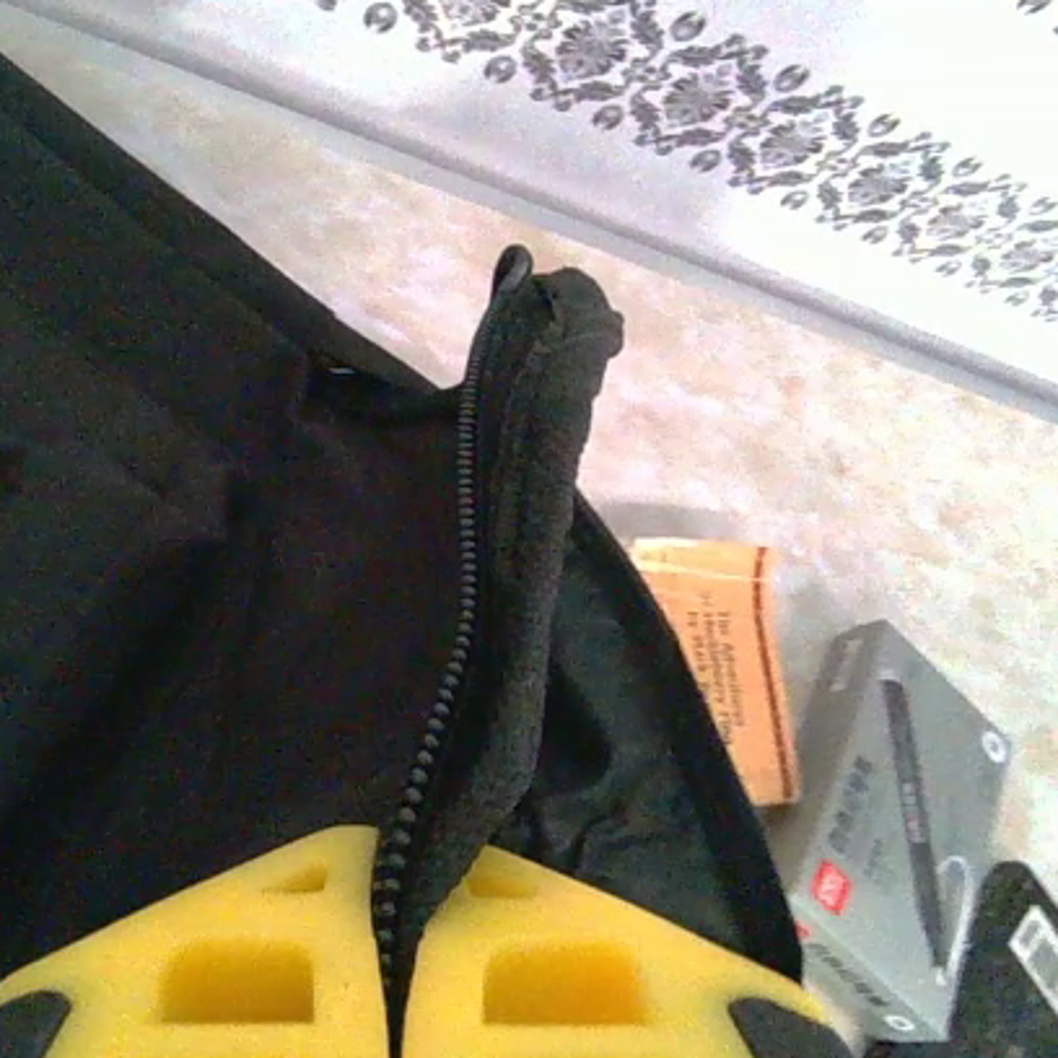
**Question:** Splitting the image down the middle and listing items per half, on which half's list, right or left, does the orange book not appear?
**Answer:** Left.

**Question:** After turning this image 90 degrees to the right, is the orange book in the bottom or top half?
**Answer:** Bottom.

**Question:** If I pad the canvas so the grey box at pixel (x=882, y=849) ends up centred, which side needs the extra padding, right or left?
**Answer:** Right.

